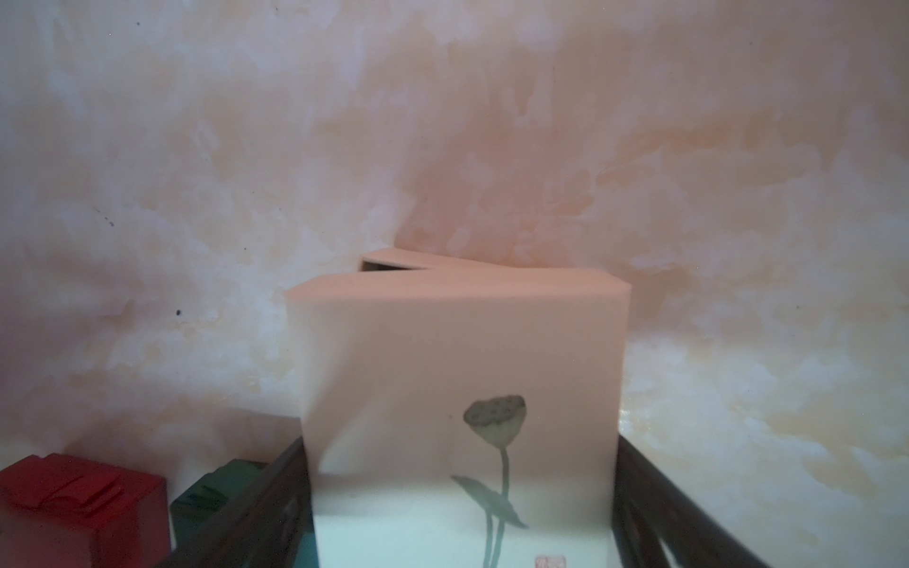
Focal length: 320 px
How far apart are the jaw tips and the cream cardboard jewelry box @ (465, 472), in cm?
1.8 cm.

